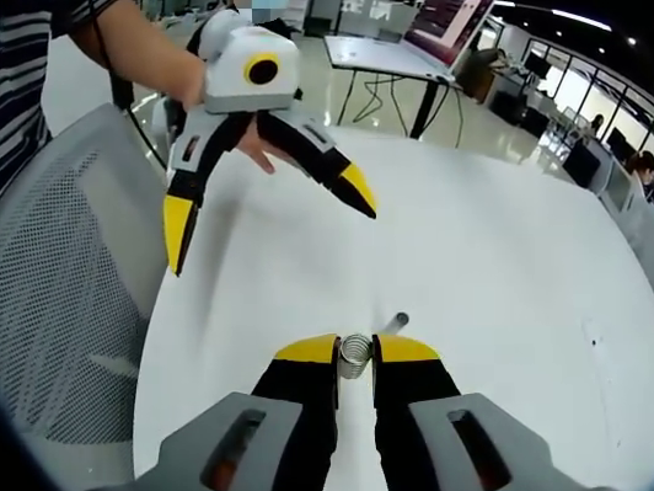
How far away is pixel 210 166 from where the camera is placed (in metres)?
0.181

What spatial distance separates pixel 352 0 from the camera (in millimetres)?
3213

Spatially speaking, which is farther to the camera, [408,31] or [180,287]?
[408,31]

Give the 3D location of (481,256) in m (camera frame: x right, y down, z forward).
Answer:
(0.210, 0.019, 0.313)

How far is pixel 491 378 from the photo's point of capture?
8.07 inches

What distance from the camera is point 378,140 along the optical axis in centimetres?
47.4

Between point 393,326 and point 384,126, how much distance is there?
2.370 metres

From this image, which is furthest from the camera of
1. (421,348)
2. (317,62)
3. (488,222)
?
(317,62)

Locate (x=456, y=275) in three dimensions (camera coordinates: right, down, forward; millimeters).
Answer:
(157, 39, 289)

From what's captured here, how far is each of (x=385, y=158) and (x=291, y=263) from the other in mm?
277

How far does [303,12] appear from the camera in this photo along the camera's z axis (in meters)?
3.472

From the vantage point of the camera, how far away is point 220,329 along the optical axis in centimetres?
21.7

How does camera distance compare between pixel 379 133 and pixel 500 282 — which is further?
pixel 379 133

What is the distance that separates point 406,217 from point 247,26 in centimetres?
29.6

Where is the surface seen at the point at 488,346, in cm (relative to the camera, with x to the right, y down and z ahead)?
(17.2, 11.5, 23.0)

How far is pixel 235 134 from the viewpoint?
0.207m

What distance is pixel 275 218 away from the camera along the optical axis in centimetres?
31.2

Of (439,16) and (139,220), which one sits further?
(439,16)

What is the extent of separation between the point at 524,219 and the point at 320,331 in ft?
1.387

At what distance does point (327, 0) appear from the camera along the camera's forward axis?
3.257 metres

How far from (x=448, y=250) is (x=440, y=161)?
236 millimetres

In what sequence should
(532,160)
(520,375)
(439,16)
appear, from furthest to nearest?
(532,160) → (439,16) → (520,375)

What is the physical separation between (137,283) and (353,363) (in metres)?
0.236
